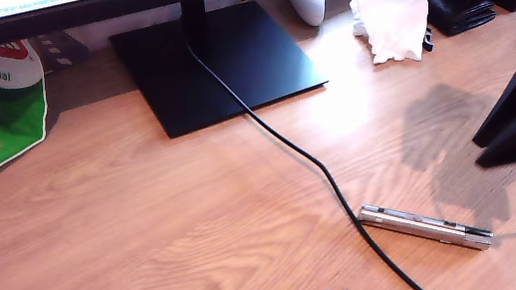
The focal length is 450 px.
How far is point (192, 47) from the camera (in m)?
0.507
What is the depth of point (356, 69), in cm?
52.1
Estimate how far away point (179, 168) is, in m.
0.409
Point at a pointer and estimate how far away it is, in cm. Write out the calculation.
Pixel: (425, 225)
Edge pixels: (359, 211), (492, 242)
Apparent size = √((492 - 359)² + (242 - 211)²) = 137 px
True size ≈ 11.1 cm
Depth = focal length · true size / apparent size = 450 · 11.1 / 137 = 36.5 cm
